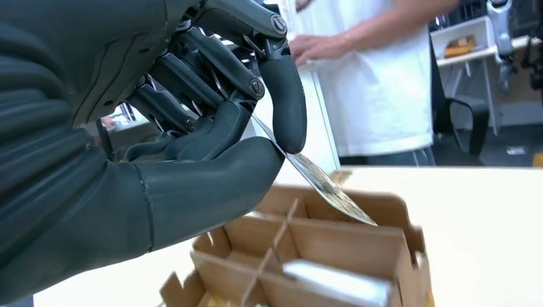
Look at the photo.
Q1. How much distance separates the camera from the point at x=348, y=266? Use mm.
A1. about 200mm

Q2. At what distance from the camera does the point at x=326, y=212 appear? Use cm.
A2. about 22.3cm

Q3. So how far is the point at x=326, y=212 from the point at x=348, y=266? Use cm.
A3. about 4.4cm

